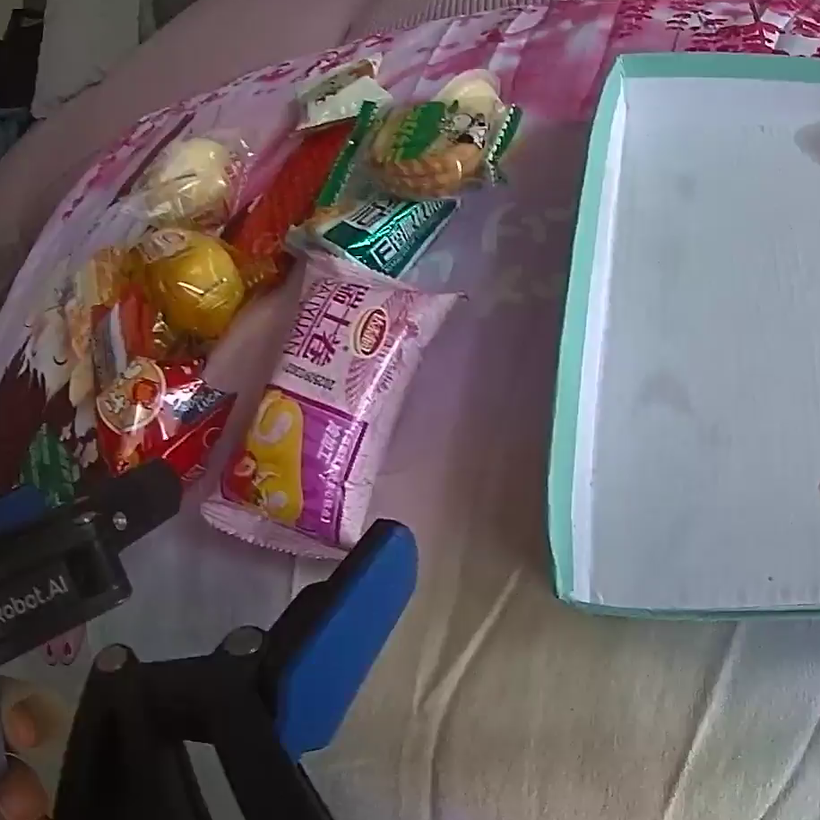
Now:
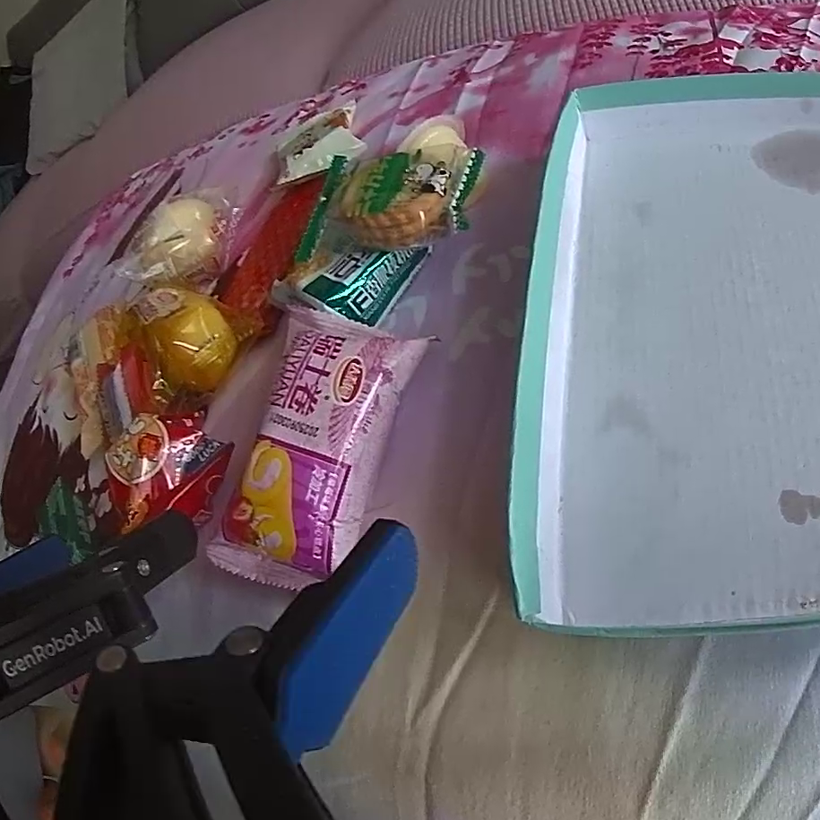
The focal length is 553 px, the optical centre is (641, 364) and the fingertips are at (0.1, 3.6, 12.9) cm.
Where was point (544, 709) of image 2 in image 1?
[568, 694]
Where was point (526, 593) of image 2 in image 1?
[561, 569]
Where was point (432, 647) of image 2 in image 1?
[445, 625]
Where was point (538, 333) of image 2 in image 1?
[580, 297]
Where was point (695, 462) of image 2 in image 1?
[736, 443]
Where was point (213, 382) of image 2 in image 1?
[217, 329]
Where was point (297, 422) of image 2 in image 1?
[311, 373]
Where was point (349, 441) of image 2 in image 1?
[368, 397]
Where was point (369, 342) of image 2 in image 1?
[394, 294]
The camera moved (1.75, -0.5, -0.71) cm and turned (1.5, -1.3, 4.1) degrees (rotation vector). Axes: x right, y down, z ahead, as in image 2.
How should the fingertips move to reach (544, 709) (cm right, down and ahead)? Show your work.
Same point in image 1: (568, 694)
Lens distortion: too large to triangulate
Depth by eye ~ 13.6 cm
Right of the camera ~ -2.8 cm
Down from the camera ~ 10.0 cm
From the fingertips = (right, down, depth) - fingertips = (-2.8, 10.0, 13.6) - (0.1, 3.6, 12.9) = (-2.9, 6.4, 0.7) cm
Between the fingers? no
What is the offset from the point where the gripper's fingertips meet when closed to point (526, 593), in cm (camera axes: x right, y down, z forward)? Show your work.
Same point in image 1: (561, 569)
Lens distortion: too large to triangulate
Depth by eye ~ 13.1 cm
Right of the camera ~ -3.0 cm
Down from the camera ~ 5.9 cm
From the fingertips = (right, down, depth) - fingertips = (-3.0, 5.9, 13.1) - (0.1, 3.6, 12.9) = (-3.1, 2.3, 0.2) cm
Between the fingers? no
